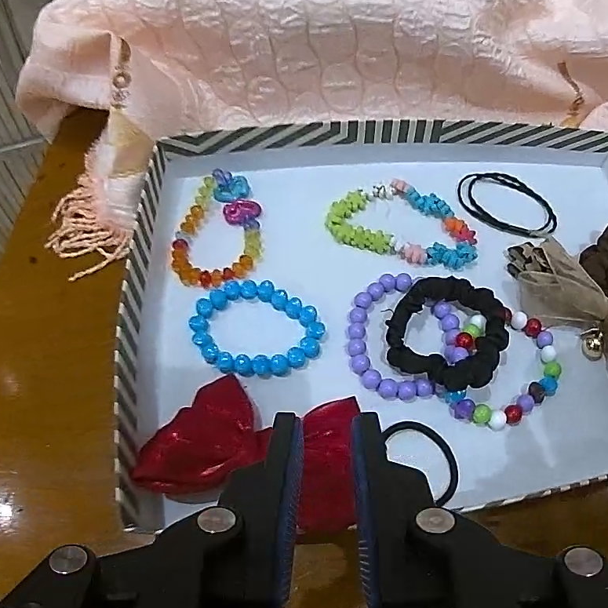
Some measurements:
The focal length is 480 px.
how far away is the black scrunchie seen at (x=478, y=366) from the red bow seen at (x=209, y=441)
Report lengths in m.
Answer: 0.127 metres
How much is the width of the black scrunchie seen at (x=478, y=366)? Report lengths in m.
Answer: 0.058 metres
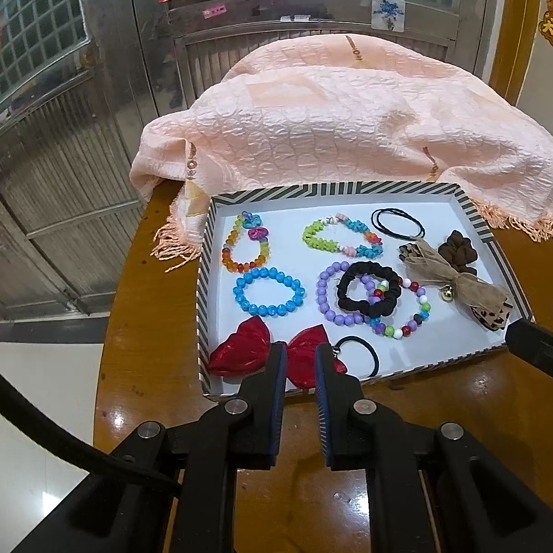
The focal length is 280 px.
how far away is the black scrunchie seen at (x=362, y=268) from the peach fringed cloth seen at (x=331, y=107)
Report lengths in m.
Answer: 0.208 metres
